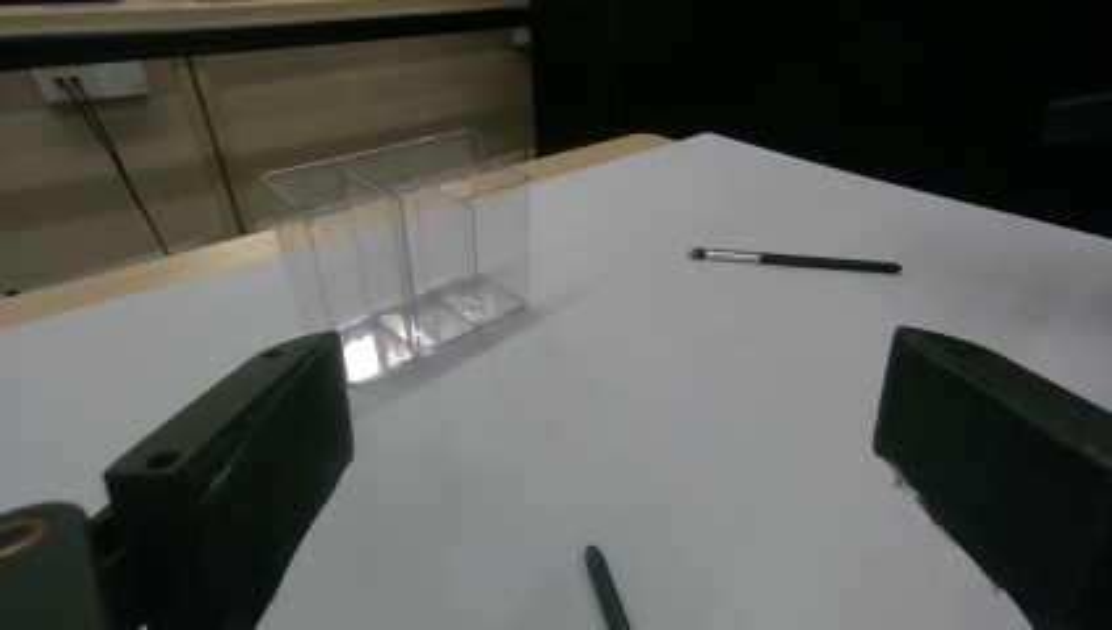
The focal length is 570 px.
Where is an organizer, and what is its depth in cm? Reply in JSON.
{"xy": [402, 216], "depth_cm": 27.0}
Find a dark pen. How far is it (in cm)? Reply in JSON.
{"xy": [596, 563], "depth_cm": 21.3}
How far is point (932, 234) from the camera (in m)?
0.47
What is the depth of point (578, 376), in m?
0.31
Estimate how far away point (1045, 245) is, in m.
0.46
